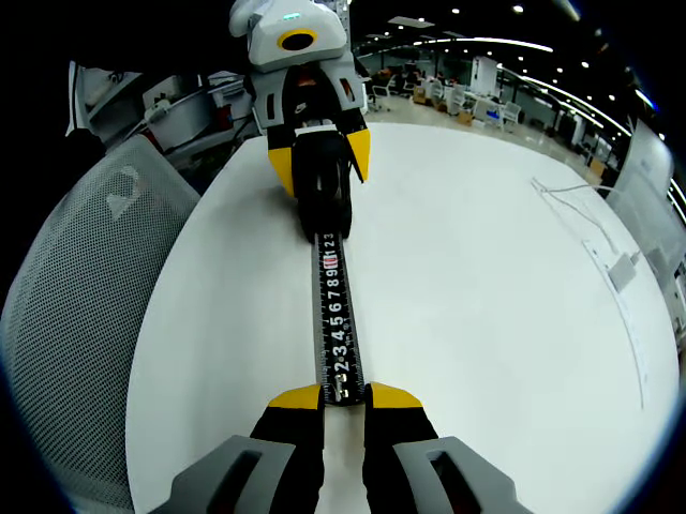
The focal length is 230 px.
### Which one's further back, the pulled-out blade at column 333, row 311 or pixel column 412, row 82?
pixel column 412, row 82

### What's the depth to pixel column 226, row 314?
about 15.5 centimetres

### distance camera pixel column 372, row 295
about 16.0 centimetres

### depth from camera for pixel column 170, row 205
about 25.6 centimetres

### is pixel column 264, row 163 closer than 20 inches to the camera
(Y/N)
Y

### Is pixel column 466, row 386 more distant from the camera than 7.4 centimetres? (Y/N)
Y

